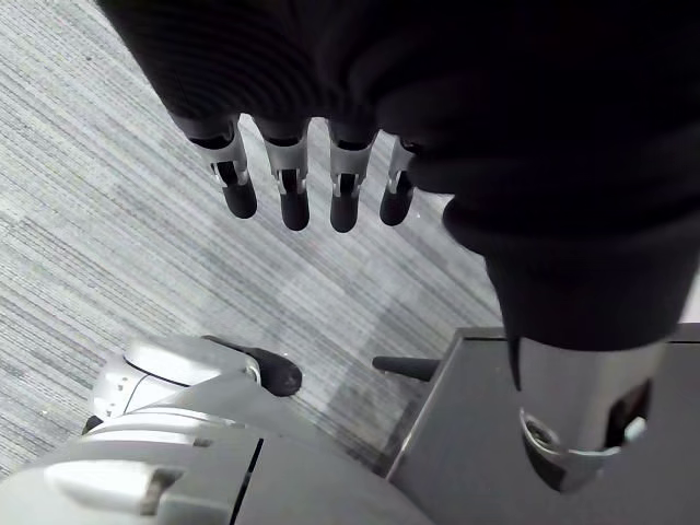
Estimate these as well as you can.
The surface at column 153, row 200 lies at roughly 0.517 m from the camera.
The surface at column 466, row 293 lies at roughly 0.717 m from the camera.
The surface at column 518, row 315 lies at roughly 0.065 m from the camera.
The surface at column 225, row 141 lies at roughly 0.124 m from the camera.
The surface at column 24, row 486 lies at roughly 0.113 m from the camera.
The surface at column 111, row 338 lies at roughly 0.488 m from the camera.
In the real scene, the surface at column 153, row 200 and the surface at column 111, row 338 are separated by 0.216 m, point to point.
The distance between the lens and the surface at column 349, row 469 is 0.169 m.
